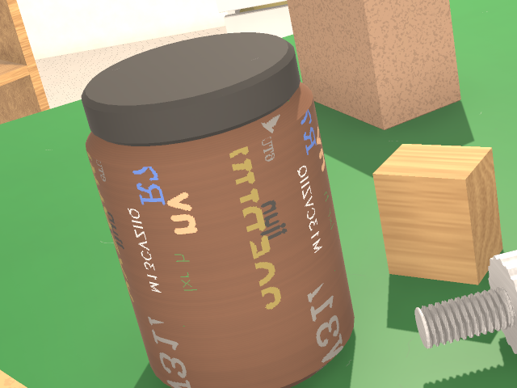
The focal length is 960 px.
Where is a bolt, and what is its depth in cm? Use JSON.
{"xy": [476, 309], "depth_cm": 34.5}
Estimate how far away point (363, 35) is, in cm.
56.0
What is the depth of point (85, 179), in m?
0.61
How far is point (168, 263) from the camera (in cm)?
33.6
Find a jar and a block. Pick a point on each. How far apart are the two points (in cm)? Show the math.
Jar: pixel (220, 211), depth ≈ 32.4 cm
Block: pixel (439, 212), depth ≈ 39.6 cm
Difference in the image plane ≈ 8.8 cm
Depth difference = 39.6 - 32.4 = 7.2 cm
Straight-line distance = sqrt(difference in the image plane^2 + depth difference^2) = sqrt(8.8^2 + 7.2^2) = 11.4 cm
